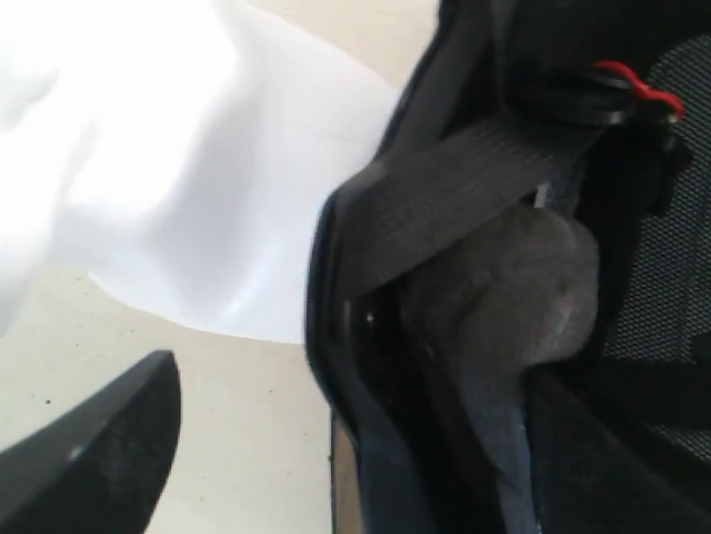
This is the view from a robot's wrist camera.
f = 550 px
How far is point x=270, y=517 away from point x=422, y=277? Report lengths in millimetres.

191

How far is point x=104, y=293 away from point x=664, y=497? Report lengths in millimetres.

300

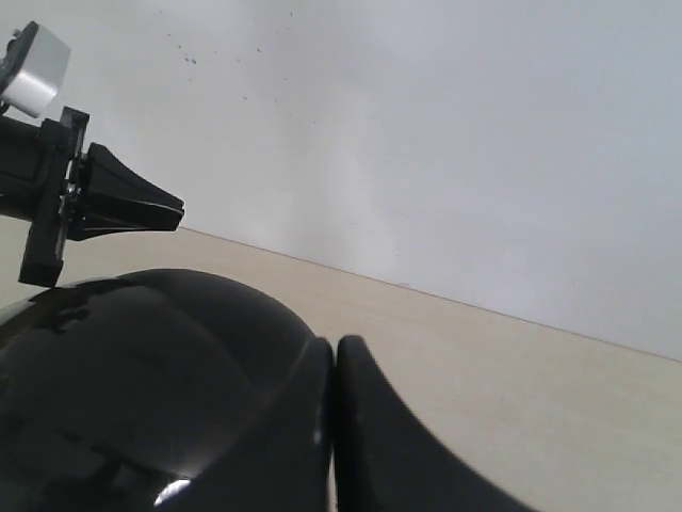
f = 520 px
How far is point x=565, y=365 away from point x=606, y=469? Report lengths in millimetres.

133

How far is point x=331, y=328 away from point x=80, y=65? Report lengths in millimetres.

499

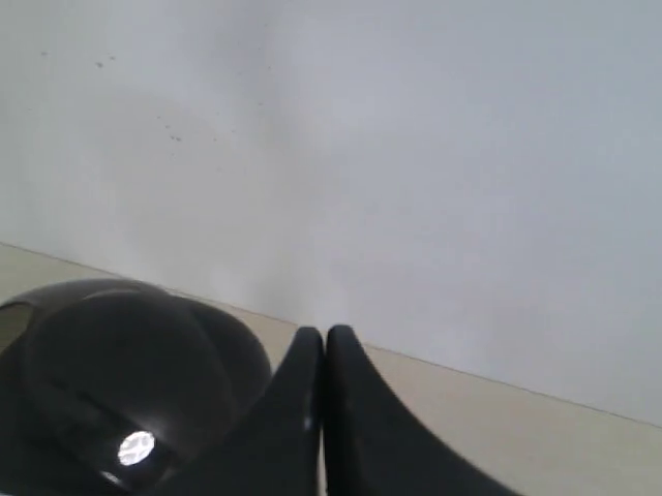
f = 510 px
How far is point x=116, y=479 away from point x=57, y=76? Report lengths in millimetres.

654

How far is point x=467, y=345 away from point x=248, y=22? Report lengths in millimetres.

542

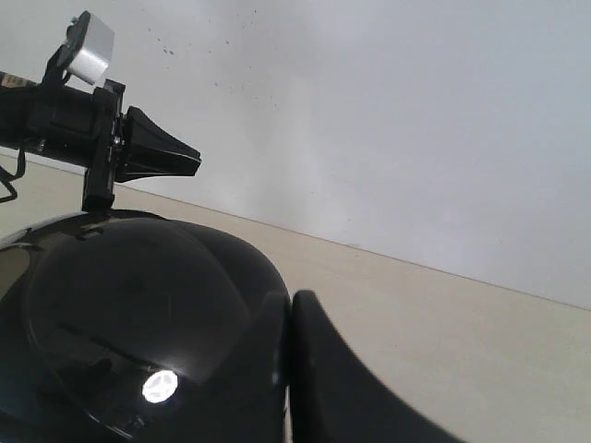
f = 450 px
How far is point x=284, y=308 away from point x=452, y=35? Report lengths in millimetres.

461

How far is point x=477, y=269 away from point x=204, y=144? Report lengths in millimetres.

480

